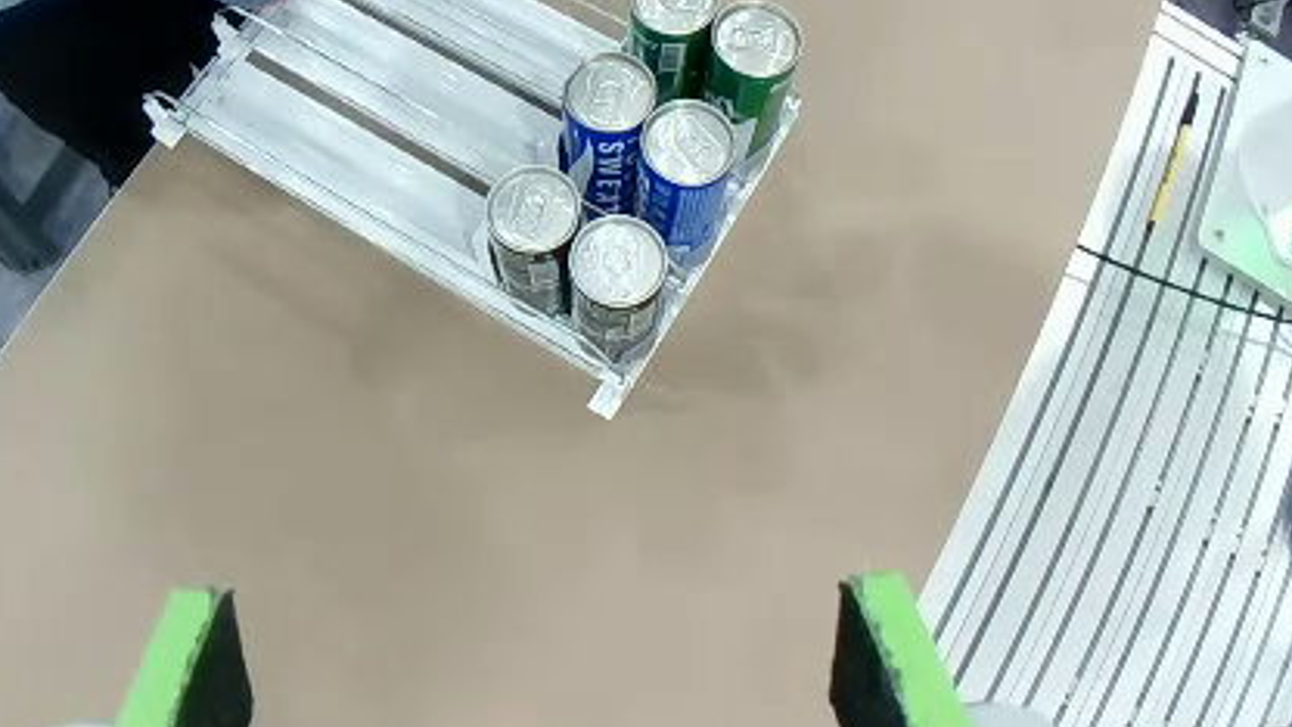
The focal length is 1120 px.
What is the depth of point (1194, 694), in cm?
72.0
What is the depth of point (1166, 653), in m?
0.73
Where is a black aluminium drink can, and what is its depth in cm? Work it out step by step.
Pixel: (532, 200)
Opposite edges: (489, 239), (569, 239)
Apparent size = 569 - 489 = 80 px
Actual size ≈ 4.3 cm
Distance from the camera = focal length · actual size / apparent size = 1120 · 4.3 / 80 = 60.2 cm
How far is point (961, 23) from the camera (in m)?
0.78
